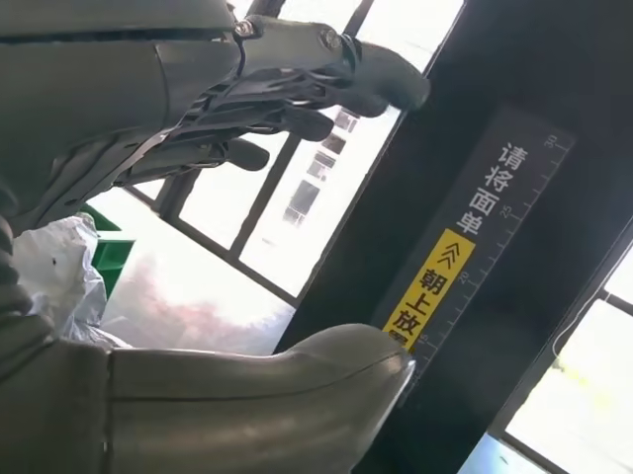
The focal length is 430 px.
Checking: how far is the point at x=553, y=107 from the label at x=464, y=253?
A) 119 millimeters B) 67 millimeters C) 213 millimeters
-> B) 67 millimeters
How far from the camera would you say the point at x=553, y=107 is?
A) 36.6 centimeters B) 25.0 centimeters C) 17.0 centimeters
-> C) 17.0 centimeters
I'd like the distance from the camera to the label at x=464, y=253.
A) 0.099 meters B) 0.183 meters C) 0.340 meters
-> B) 0.183 meters
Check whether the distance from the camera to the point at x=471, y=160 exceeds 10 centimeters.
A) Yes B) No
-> A) Yes
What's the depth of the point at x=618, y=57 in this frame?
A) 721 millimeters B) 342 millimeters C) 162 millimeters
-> C) 162 millimeters
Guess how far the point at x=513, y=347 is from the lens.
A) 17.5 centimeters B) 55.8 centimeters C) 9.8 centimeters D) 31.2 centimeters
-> A) 17.5 centimeters
